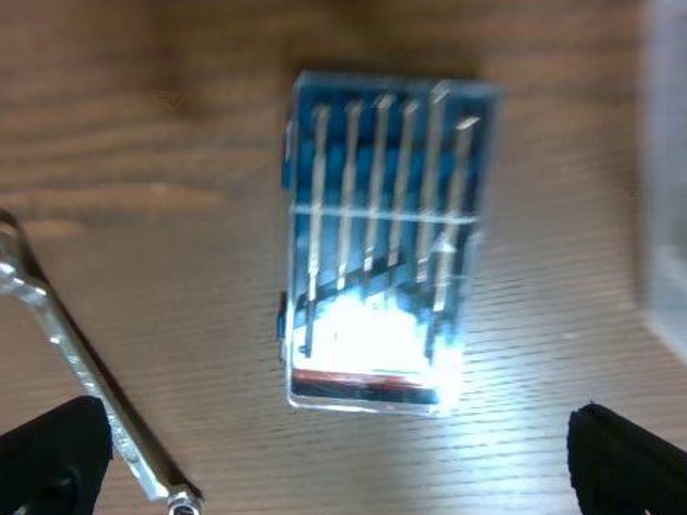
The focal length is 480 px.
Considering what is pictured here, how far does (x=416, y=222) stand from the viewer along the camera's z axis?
0.178m

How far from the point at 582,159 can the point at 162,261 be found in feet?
0.566

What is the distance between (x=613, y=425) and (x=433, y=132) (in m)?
0.115

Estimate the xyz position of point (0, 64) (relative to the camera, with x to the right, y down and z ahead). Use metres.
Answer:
(-0.128, -0.072, 0.174)

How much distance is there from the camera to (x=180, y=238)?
7.64 inches

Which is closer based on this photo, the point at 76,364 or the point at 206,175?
the point at 206,175

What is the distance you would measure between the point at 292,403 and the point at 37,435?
0.490ft

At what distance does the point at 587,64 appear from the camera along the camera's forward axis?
17.0 cm

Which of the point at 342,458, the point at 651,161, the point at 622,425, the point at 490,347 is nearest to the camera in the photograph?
the point at 622,425

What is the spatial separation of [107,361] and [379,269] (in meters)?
0.132

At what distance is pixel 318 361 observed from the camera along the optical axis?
0.669ft

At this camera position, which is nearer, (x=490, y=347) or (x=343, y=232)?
(x=343, y=232)

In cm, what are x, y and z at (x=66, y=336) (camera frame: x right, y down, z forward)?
(-12.4, 3.5, 20.9)

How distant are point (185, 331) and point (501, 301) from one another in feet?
0.449

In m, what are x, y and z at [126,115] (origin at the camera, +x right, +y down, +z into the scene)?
(-0.083, -0.054, 0.179)

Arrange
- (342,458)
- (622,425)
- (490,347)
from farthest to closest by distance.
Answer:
(342,458) → (490,347) → (622,425)

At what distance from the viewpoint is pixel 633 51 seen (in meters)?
0.168

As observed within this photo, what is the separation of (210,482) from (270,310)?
3.96 inches

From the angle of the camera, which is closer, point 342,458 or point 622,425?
point 622,425

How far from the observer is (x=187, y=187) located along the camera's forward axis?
18.7cm

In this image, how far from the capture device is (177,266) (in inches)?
7.80

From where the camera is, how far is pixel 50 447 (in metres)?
0.077

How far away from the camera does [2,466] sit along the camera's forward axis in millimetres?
66
